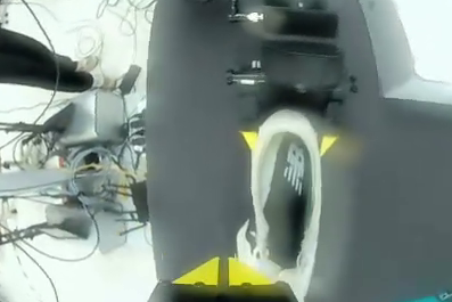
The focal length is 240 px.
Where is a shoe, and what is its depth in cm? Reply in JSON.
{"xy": [273, 179], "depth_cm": 30.2}
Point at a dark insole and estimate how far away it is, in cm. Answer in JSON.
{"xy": [288, 197], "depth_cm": 30.2}
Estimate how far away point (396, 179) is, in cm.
29.0
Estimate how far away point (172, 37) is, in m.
0.356
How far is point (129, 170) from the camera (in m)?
1.116
